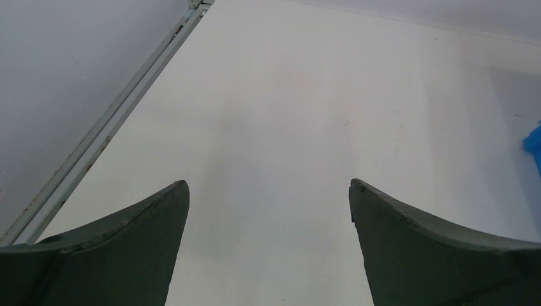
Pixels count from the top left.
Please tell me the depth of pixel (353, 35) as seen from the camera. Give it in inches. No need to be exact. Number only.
16
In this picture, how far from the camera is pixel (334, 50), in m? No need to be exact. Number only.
0.39
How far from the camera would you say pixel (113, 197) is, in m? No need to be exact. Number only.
0.25
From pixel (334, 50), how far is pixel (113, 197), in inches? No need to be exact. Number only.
13
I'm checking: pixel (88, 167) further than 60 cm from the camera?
no
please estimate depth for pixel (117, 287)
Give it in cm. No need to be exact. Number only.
8
